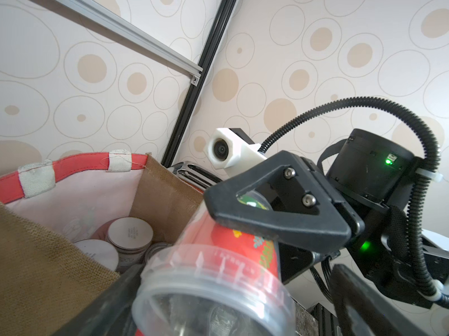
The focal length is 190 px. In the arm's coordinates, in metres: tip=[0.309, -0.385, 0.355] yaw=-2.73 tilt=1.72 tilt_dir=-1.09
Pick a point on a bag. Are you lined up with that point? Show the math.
Bag: at (28, 261)
Going straight down, the gripper lands at: (238, 273)
Gap right in the picture ≈ -0.149 m
Gap up in the picture ≈ 0.065 m
Picture right, in the arm's axes = (cos(yaw), sin(yaw)) = (cos(-2.73), sin(-2.73)) = (-0.916, -0.400)
Picture up, in the arm's axes = (-sin(yaw), cos(yaw)) = (0.400, -0.916)
Move = gap right × picture right + gap up × picture up = -0.149 × (-0.916, -0.400) + 0.065 × (0.400, -0.916) = (0.162, 0.000) m
Target = tip + move = (0.309, -0.385) + (0.162, 0.000) = (0.471, -0.385) m
Distance to move = √(0.162² + 0.000²) = 0.162 m
Lined up (within 0.02 m)? 0.162 ≥ 0.02, so no
